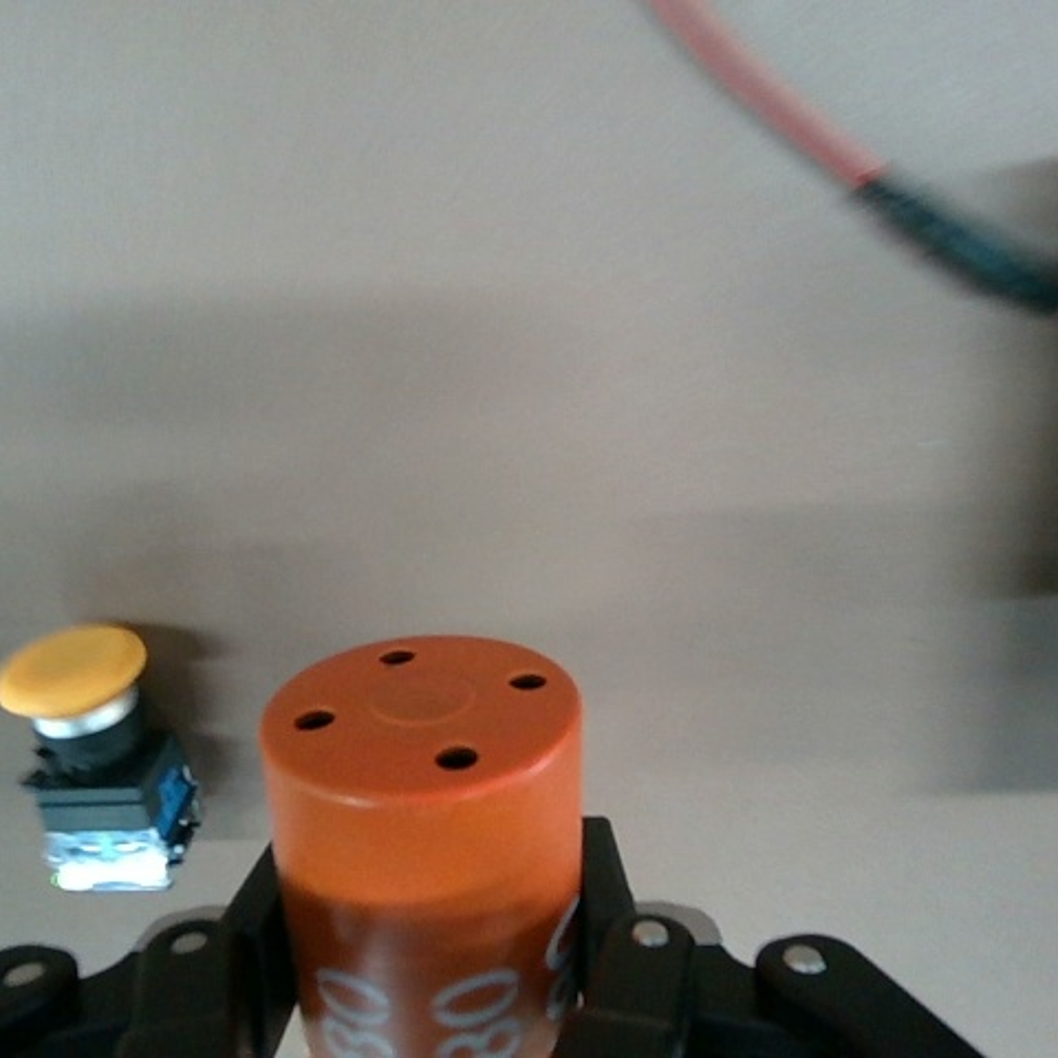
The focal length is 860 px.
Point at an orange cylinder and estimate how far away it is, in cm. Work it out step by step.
Position in the image: (422, 759)
Edges: (274, 847), (578, 847)
Size in the image = 578 - 274 = 304 px
Physical size ≈ 4.3 cm
Depth = focal length × physical size / size in the image = 860 × 4.3 / 304 = 12.2 cm
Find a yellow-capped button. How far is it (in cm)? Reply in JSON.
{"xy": [80, 666], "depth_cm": 23.6}
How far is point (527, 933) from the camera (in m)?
0.118
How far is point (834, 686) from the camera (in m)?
0.259
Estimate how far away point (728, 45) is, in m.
0.194
